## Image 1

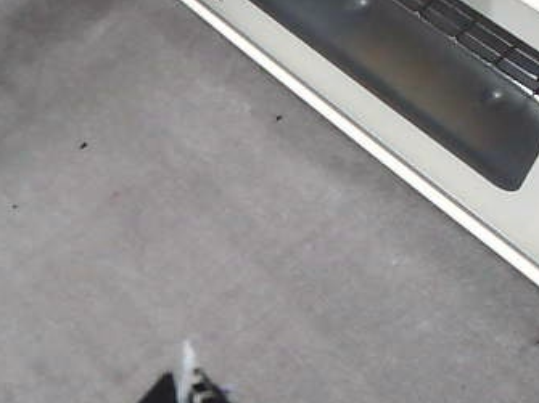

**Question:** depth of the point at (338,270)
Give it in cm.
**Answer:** It's roughly 40.4 cm from the lens.

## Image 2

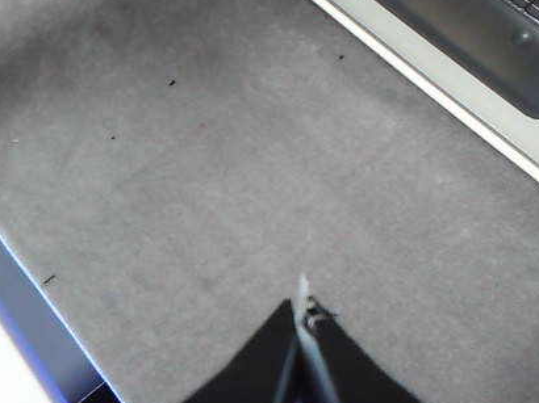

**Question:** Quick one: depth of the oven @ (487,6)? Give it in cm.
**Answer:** Around 39.1 cm.

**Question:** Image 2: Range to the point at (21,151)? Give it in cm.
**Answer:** It's about 42.5 cm away.

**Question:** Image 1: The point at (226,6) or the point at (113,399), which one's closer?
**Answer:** Pretty sure it's the point at (113,399).

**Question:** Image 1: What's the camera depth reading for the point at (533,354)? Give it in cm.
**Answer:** The point at (533,354) sits about 38.0 cm away.

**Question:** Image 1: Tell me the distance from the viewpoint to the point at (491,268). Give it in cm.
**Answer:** About 40.2 cm from the camera.

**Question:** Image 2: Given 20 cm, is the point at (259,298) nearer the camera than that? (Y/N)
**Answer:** N

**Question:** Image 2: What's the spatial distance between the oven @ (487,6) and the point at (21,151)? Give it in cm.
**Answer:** Somewhere around 33.5 cm.

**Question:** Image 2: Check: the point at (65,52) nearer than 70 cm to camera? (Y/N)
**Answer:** Y

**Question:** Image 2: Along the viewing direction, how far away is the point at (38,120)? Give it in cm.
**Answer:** Around 43.3 cm.

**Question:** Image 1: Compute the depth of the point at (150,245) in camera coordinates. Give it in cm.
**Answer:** I'd estimate 41.4 cm.

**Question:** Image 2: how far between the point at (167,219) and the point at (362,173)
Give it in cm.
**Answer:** I'd say 13.1 cm.

